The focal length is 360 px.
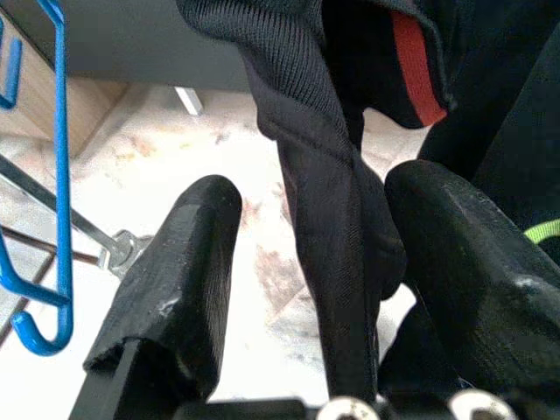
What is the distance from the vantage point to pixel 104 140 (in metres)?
1.179

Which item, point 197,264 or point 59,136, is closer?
point 197,264

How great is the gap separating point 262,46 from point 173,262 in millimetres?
56

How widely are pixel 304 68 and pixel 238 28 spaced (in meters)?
0.020

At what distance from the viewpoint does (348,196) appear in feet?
0.297

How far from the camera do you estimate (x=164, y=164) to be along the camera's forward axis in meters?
1.059

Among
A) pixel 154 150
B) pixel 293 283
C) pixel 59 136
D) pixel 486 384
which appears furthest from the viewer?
pixel 154 150

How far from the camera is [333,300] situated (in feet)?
0.305

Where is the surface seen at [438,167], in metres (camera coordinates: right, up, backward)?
(0.038, 0.009, -0.086)

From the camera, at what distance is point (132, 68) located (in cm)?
85.7

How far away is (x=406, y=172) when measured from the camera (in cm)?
8.9

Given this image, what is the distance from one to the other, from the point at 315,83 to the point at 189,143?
104.4cm

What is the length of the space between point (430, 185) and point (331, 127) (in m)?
0.028

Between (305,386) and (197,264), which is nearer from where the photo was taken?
(197,264)

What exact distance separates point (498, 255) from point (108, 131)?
132.7 cm

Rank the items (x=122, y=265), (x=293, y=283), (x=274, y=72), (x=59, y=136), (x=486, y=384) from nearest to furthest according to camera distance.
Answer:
(x=486, y=384)
(x=274, y=72)
(x=59, y=136)
(x=122, y=265)
(x=293, y=283)

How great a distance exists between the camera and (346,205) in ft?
0.296

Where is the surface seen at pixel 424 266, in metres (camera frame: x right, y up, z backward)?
(0.032, -0.014, -0.079)

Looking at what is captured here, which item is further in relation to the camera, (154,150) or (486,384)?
(154,150)

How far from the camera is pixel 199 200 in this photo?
7.5 cm

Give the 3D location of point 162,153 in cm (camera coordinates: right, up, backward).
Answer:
(-37.0, 16.1, -108.4)

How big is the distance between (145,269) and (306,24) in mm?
68

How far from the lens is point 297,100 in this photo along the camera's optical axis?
0.089m
